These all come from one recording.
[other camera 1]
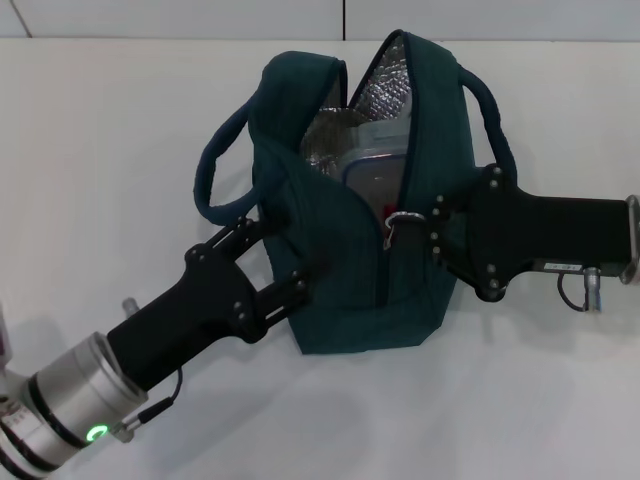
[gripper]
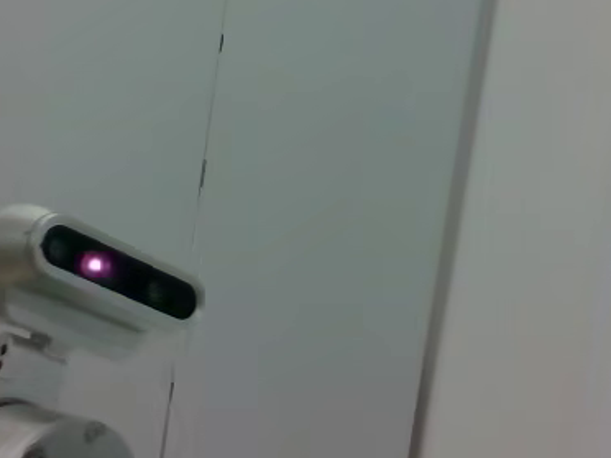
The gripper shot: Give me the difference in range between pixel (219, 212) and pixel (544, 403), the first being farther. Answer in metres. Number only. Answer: 0.33
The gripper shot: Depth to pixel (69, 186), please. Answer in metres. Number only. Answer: 1.40
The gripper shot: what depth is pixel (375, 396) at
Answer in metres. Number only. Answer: 1.45
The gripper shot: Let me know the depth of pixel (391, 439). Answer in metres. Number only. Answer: 1.46
